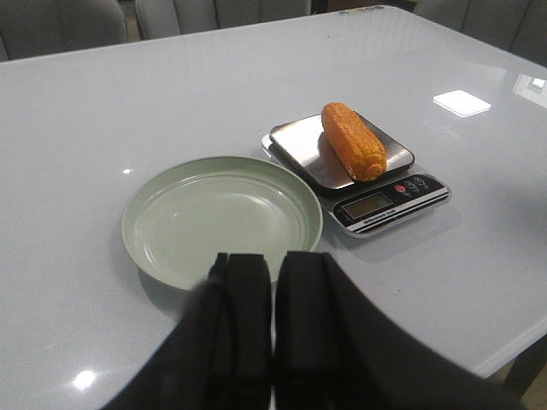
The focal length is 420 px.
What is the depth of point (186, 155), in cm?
54.8
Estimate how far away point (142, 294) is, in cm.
37.5
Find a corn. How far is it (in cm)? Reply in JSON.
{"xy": [360, 149], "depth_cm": 43.5}
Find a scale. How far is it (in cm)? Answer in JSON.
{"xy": [365, 208], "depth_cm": 44.1}
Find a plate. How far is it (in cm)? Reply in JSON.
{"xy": [208, 207], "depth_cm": 45.8}
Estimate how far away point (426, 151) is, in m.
0.578
